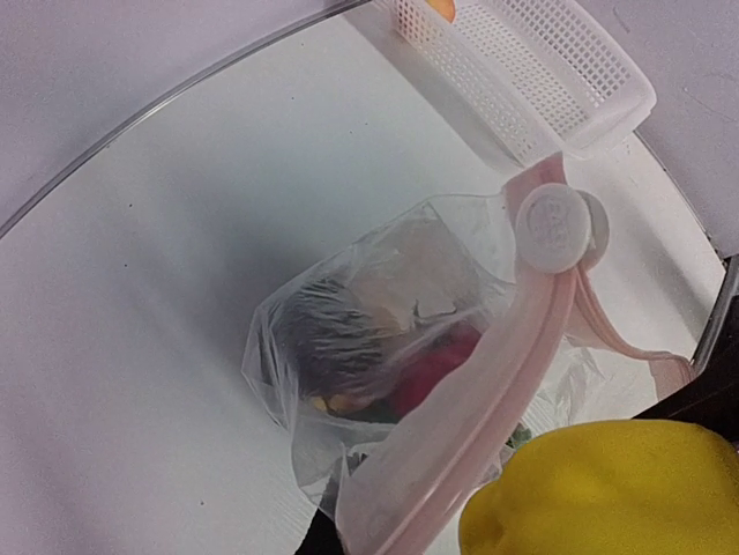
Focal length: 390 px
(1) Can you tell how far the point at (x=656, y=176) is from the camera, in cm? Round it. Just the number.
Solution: 49
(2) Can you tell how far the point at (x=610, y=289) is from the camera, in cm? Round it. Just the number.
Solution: 42
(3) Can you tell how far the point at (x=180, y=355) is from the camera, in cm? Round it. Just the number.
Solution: 33
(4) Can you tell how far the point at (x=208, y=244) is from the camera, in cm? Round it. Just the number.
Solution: 36
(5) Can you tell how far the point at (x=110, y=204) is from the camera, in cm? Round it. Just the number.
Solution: 36
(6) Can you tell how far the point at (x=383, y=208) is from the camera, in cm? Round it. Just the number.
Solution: 40
